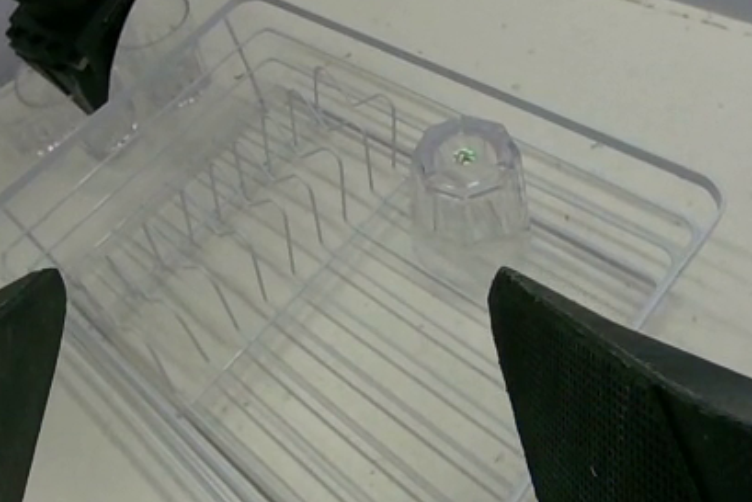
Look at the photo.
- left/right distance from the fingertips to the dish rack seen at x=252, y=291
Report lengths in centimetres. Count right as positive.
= -1.8
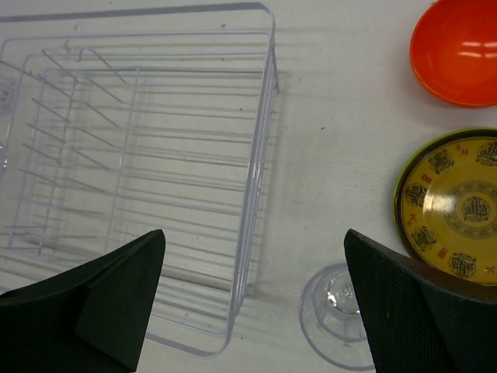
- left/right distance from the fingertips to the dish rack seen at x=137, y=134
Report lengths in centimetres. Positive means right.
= -16.2
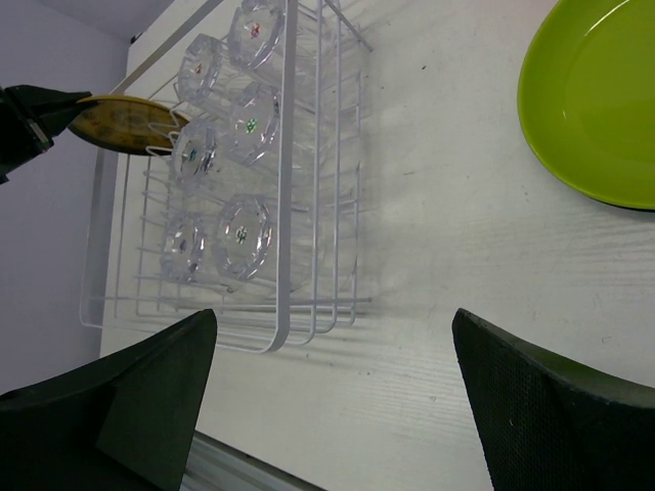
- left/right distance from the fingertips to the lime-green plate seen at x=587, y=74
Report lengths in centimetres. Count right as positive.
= +15.3
